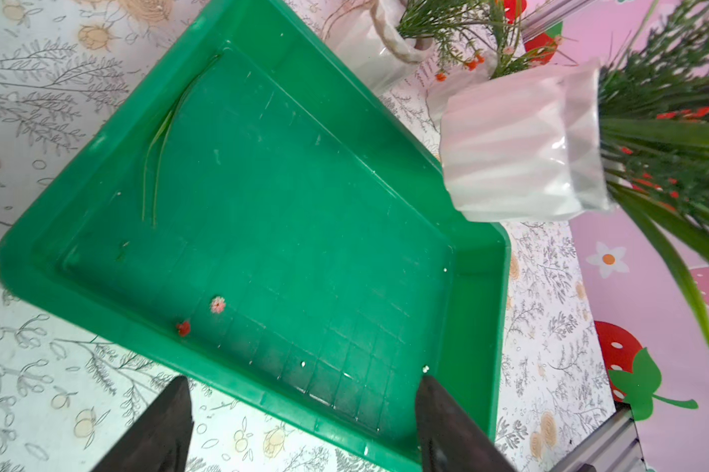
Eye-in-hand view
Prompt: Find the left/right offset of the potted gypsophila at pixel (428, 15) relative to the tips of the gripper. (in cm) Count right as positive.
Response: 11.1

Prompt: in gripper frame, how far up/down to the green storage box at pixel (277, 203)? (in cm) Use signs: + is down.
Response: 4.7

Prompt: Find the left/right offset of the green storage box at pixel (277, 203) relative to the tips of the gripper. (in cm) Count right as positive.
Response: -2.6

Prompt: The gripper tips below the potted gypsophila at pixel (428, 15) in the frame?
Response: yes

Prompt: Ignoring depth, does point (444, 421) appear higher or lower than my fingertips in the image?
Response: lower

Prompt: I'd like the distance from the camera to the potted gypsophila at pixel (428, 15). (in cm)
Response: 30.9

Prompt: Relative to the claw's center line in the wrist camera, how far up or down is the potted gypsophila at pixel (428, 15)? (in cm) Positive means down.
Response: -8.8

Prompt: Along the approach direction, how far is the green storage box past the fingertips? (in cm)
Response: 19.2

